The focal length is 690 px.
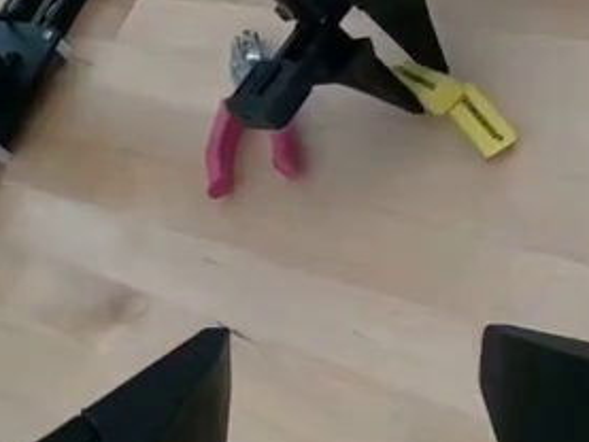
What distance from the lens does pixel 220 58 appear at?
529mm

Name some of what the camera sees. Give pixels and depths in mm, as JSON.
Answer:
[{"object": "table", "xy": [515, 245], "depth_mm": 378}]

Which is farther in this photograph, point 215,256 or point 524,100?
point 215,256

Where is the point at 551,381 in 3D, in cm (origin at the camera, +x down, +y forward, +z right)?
(2.0, 8.4, 3.2)

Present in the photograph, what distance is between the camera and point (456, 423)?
349 mm

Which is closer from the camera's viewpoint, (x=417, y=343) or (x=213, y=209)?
(x=417, y=343)

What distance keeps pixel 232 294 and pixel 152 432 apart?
365mm

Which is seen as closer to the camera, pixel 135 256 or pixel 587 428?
pixel 587 428

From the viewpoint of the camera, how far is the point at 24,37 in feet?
1.943

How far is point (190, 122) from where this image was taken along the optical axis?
512mm

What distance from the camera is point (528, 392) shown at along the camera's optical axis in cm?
8.9

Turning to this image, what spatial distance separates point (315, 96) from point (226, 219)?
0.105m

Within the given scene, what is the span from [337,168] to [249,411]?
0.160 m

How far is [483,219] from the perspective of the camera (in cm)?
39.2

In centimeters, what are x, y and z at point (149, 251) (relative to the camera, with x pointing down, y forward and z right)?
(2.1, 47.4, -9.9)

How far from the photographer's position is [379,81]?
16.14 inches

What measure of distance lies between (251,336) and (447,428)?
0.421 feet

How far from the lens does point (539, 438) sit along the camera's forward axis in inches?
3.42
